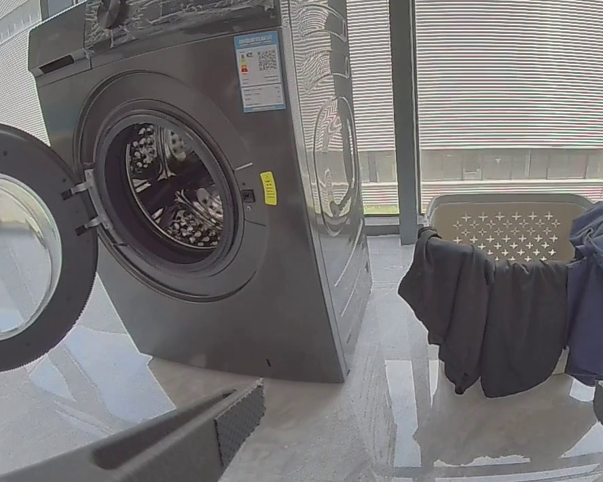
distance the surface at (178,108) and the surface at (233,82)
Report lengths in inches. Approximately 4.9 inches.
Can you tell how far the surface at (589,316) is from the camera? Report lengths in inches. I'd say 18.4 inches.
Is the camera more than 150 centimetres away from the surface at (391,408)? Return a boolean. False
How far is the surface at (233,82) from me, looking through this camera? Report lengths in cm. Looks like 50.1 centimetres.
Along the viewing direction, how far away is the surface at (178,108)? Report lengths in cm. Maybe 56.9 centimetres.
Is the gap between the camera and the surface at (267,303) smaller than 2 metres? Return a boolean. True
